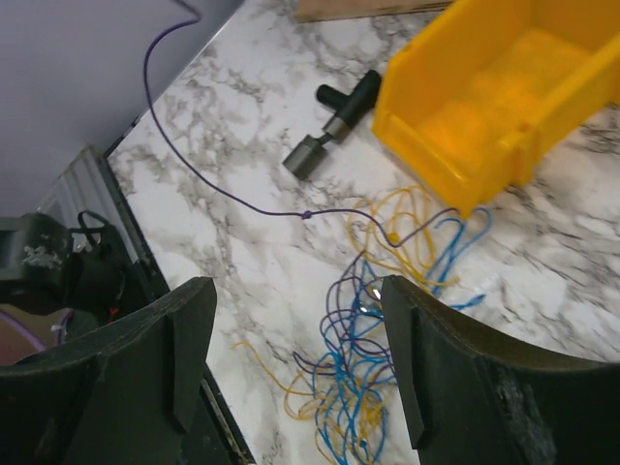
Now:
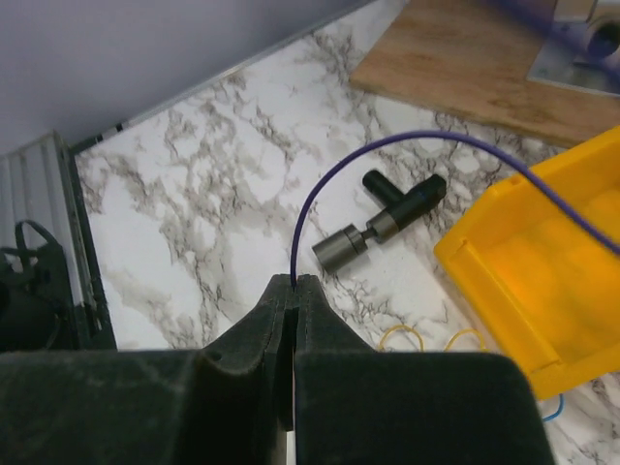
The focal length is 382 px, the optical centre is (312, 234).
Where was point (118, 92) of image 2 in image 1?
[124, 96]
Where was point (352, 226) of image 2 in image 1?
[308, 136]
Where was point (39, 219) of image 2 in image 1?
[93, 210]
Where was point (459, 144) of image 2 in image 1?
[394, 38]
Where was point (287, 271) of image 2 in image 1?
[273, 190]
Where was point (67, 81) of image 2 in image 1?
[83, 100]
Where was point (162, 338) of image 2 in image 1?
[195, 266]
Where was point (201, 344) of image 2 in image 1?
[221, 262]
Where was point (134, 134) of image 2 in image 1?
[143, 125]
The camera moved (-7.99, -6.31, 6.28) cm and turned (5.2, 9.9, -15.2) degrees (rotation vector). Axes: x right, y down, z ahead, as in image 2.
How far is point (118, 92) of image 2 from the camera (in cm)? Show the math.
Same point in image 1: (124, 96)
Lens distortion: small
Corrected for the turn = (124, 96) rotated by (-5.2, -9.9, 15.2) degrees = (86, 67)
Parallax in x = 86 - 118 = -32 px
Pixels from centre = 86 - 312 = -226 px
Depth = (focal length * move right - pixels from centre * move ahead) / parallax = (382 * (-7.99) - (-226) * 6.28) / (-32) = (-3052.18 - (-1419.28)) / (-32) = -1632.9 / (-32) = 51.0 cm
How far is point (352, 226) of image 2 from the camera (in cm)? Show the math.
Same point in image 1: (308, 136)
Lens distortion: small
Corrected for the turn = (308, 136) rotated by (-5.2, -9.9, 15.2) degrees = (264, 165)
Parallax in x = 264 - 352 = -88 px
Pixels from centre = 264 - 312 = -48 px
Depth = (focal length * move right - pixels from centre * move ahead) / parallax = (382 * (-7.99) - (-48) * 6.28) / (-88) = (-3052.18 - (-301.44)) / (-88) = -2750.74 / (-88) = 31.3 cm
